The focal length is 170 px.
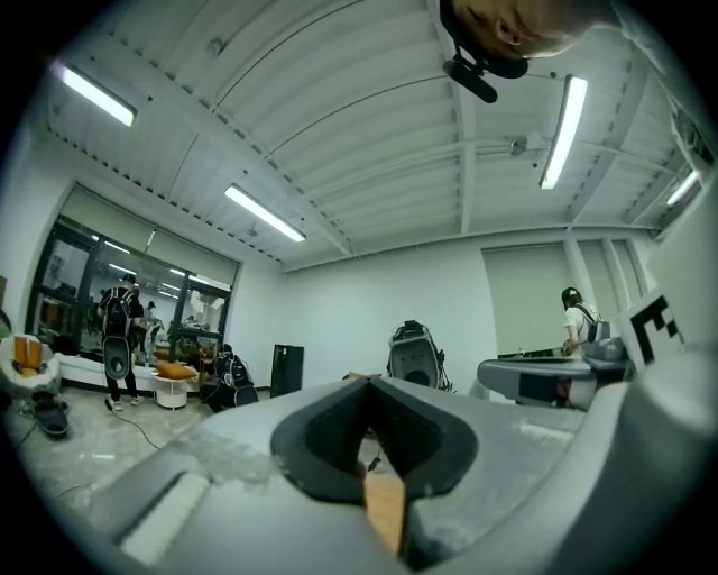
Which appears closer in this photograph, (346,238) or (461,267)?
(461,267)

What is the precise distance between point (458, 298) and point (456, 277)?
0.942 feet

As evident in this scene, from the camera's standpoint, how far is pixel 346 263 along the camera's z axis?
9.976ft

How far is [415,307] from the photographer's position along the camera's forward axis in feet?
7.601

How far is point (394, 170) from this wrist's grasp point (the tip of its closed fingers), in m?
1.940

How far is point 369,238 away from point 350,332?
1565mm

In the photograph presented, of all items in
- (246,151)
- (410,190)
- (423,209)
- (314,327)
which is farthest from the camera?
(314,327)

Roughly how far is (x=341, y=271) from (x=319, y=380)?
1951 millimetres

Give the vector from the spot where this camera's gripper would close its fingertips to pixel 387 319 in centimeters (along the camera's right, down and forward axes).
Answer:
(33.5, 34.3, 233.0)

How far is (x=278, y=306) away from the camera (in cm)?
353.8

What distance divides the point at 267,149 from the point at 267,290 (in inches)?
108.19

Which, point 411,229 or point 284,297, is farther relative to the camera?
point 284,297

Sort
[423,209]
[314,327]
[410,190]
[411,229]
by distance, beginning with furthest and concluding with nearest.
[314,327]
[411,229]
[423,209]
[410,190]

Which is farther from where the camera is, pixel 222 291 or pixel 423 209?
pixel 222 291

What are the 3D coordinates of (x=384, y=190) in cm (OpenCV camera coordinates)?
(23.1, -117.6, 177.1)

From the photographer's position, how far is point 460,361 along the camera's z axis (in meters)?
1.889

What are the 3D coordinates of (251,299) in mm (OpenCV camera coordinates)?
(-2234, 137, 3015)

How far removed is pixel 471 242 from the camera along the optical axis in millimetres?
2188

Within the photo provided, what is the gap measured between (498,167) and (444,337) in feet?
6.810

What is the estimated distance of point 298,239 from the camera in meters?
2.170

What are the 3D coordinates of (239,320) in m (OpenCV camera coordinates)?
(-2.343, 0.531, 2.750)

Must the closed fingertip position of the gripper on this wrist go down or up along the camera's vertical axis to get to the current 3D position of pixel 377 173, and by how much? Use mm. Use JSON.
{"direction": "up", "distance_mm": 1303}

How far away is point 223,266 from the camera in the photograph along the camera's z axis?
267.6 cm

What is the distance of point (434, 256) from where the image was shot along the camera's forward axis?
238.1 cm

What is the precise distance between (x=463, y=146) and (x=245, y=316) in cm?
398.3

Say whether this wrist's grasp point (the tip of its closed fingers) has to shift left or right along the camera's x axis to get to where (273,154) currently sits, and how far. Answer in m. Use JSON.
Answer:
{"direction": "left", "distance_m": 0.910}

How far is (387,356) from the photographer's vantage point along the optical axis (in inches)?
90.47
